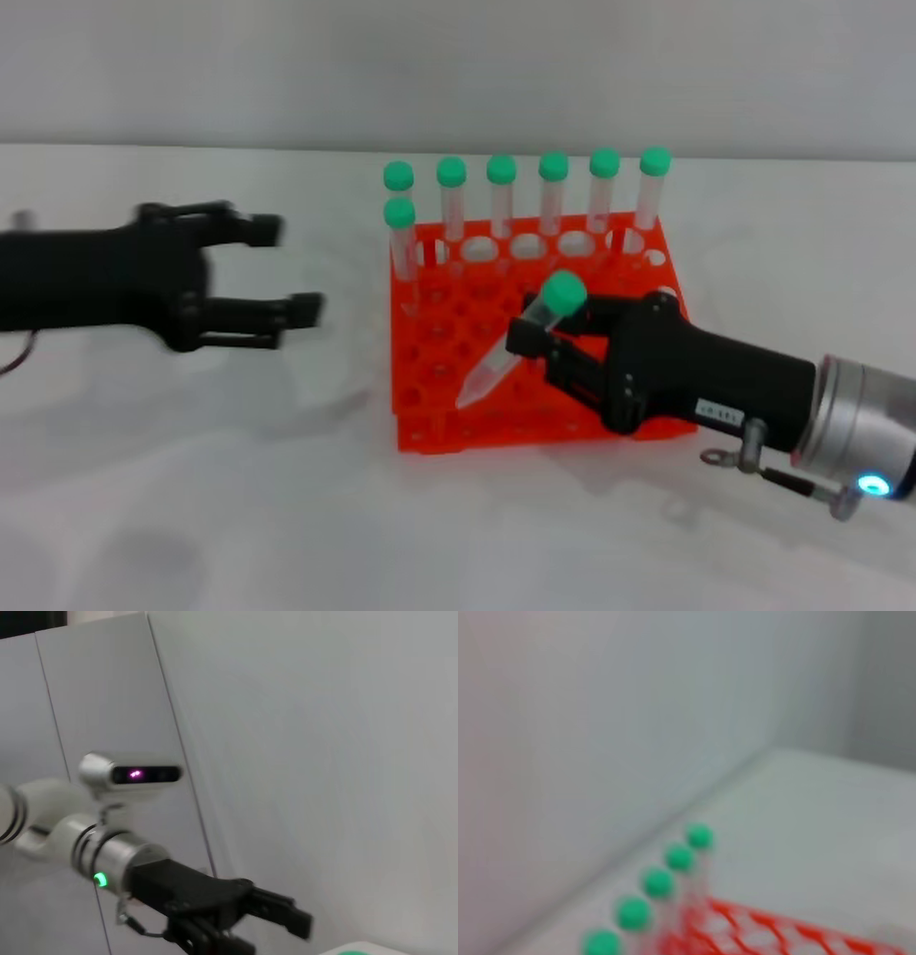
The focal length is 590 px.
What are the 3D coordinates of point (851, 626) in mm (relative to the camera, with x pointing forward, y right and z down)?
(926, 259, -245)

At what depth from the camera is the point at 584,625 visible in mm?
448

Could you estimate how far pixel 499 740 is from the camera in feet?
1.372

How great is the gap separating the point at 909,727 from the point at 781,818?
0.410m

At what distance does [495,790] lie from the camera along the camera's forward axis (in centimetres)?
43.4

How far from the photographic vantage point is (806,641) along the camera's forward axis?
807 mm

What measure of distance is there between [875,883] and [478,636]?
438 millimetres

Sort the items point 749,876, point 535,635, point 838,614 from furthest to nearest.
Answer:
1. point 838,614
2. point 749,876
3. point 535,635

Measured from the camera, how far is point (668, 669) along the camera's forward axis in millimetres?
554

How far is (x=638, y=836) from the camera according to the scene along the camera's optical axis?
2.023ft

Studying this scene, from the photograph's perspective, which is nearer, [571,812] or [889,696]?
[571,812]

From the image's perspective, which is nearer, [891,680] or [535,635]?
[535,635]

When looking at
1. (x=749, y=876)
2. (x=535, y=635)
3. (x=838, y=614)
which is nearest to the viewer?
(x=535, y=635)

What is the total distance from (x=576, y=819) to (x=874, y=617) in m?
0.673

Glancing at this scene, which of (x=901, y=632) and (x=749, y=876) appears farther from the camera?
(x=901, y=632)

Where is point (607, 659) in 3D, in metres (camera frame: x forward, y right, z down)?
(0.479, -0.064, -0.099)

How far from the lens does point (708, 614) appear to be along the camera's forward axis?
59.1 cm

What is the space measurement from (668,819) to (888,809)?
11.67 inches

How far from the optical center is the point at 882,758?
3.433 feet

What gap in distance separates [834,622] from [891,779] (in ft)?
0.805

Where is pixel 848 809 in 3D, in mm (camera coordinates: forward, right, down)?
(754, 208, 34)

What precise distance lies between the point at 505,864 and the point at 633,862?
162 millimetres

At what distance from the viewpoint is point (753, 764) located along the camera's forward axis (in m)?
0.823
